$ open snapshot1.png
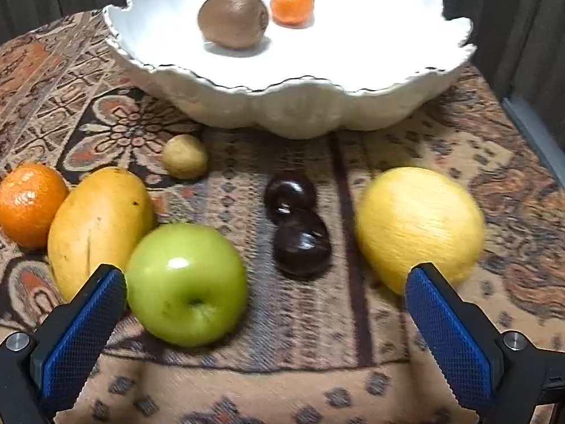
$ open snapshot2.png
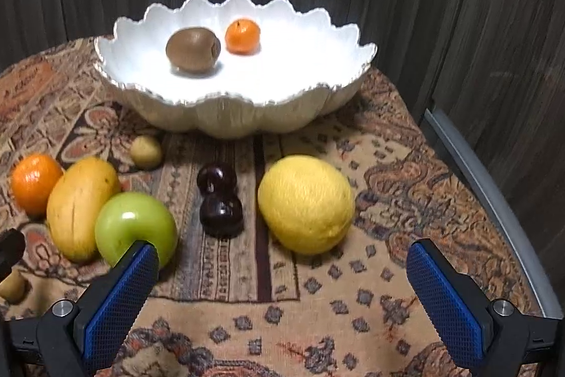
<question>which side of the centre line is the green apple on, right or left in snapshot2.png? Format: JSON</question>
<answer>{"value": "left"}</answer>
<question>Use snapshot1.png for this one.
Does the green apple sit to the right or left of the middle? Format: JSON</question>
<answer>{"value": "left"}</answer>
